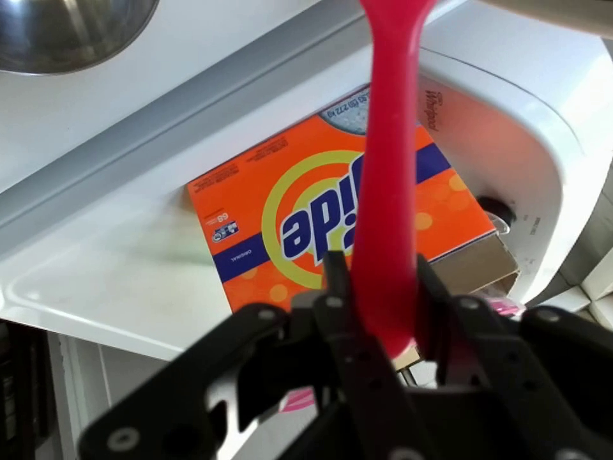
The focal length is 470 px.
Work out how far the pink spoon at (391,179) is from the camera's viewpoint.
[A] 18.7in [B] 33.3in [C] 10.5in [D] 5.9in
[D]

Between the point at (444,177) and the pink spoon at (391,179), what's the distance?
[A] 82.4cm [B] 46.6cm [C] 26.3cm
[C]

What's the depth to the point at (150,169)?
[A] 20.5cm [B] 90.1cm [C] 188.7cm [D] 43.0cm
[D]

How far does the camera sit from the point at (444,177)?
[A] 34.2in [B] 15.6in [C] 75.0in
[B]

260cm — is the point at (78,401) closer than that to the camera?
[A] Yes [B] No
[A]

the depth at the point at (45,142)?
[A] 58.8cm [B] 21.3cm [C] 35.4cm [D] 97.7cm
[C]

